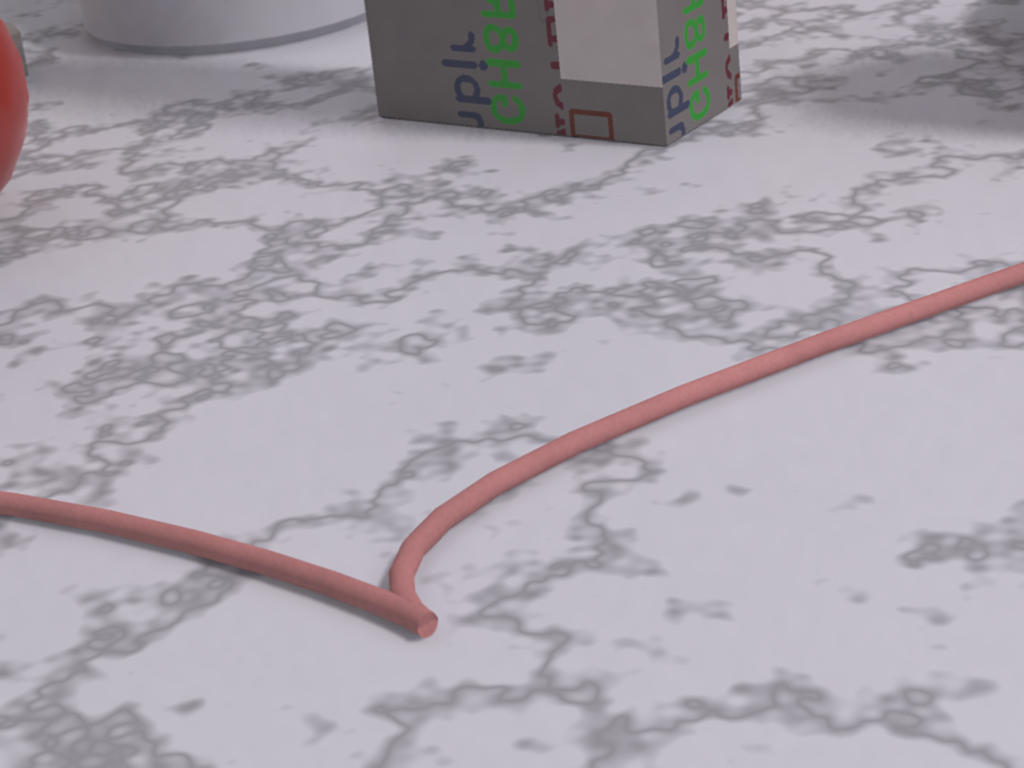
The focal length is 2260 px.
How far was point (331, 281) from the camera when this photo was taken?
0.498 metres

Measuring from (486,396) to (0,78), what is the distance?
0.164 meters

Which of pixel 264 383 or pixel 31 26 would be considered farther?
pixel 31 26

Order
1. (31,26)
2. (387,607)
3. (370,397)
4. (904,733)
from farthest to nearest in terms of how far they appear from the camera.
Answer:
(31,26)
(370,397)
(387,607)
(904,733)

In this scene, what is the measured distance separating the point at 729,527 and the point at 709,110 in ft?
0.729

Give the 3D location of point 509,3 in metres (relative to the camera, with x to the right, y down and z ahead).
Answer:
(-0.001, -0.096, 0.569)

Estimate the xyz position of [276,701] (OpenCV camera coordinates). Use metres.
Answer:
(-0.035, 0.047, 0.338)

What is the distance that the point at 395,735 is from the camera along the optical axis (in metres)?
0.326

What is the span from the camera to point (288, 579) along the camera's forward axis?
0.369 meters

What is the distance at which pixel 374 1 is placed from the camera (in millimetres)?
593

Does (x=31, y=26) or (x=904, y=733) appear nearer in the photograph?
(x=904, y=733)

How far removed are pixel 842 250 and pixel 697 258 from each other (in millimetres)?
31

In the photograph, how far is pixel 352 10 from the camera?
2.279 feet

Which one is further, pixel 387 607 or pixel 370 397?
pixel 370 397

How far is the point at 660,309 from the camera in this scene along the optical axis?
0.464m

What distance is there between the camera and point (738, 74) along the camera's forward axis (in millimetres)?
586

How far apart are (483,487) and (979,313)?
0.117 meters

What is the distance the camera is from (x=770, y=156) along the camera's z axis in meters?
0.547

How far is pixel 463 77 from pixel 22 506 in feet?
0.734

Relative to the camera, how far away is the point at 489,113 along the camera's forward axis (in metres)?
0.586

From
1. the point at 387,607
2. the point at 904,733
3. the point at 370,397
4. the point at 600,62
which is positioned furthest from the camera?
the point at 600,62

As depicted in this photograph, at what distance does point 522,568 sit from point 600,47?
22.3 cm

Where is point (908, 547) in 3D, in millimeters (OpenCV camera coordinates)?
(64, 26, 362)
